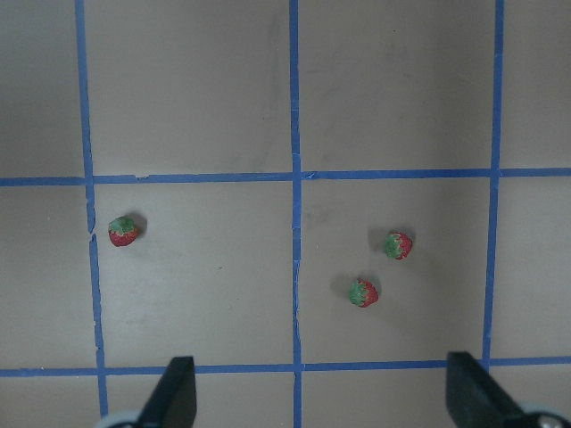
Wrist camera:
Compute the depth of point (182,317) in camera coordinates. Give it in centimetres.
51.1 centimetres

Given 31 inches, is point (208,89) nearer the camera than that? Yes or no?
Yes

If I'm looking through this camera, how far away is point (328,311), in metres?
0.514 metres

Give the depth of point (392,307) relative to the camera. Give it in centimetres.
51.5 centimetres

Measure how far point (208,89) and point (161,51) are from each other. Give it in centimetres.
6.8 centimetres

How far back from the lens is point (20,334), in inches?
20.0 inches

